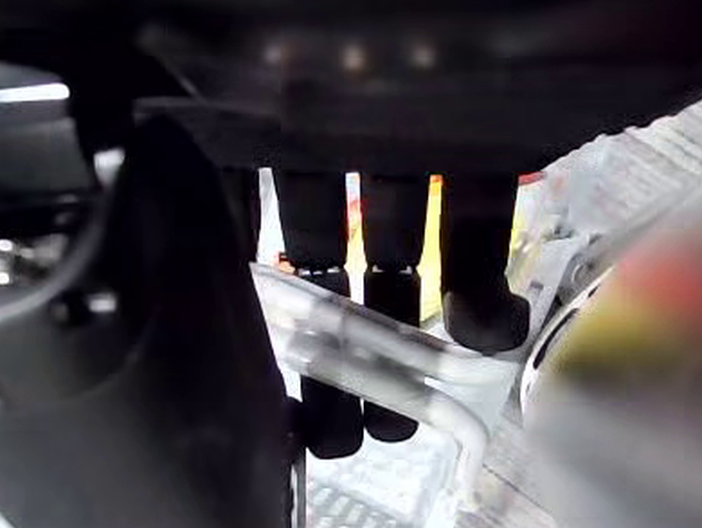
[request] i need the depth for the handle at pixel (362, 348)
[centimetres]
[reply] 11.8
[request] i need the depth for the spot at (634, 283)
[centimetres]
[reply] 9.1
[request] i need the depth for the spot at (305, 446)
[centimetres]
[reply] 11.6
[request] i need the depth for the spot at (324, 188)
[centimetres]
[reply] 12.5
